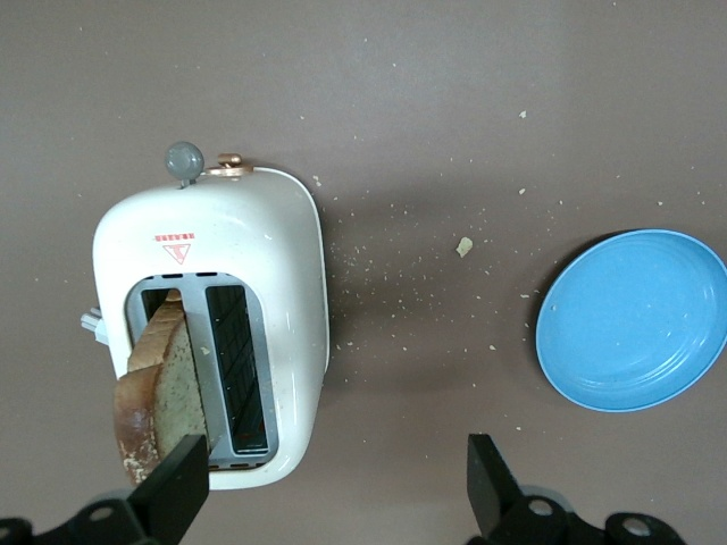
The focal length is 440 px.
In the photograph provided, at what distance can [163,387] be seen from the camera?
0.792 feet

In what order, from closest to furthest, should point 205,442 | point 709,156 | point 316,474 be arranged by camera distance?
point 205,442
point 709,156
point 316,474

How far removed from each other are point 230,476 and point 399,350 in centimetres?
21.3

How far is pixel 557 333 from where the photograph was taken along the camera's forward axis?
1.492 feet

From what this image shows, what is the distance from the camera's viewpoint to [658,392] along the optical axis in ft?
1.527

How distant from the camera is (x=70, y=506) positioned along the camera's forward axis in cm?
53.0

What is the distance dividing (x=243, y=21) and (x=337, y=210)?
0.180 meters

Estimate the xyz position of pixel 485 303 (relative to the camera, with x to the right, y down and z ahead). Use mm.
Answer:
(122, 27, 452)

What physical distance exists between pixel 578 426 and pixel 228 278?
0.430 metres

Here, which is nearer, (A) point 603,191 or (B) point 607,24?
(B) point 607,24

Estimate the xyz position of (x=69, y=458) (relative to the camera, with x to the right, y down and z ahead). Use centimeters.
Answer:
(-34.7, 21.1, 50.8)

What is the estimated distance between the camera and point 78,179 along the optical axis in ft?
1.352

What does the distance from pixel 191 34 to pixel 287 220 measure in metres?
0.211

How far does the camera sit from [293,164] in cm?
40.9

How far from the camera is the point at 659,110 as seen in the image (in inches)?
15.62

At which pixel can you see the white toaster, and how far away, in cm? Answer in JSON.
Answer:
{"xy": [228, 285], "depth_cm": 30.6}

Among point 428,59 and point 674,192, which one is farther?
point 674,192

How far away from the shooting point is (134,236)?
0.264m
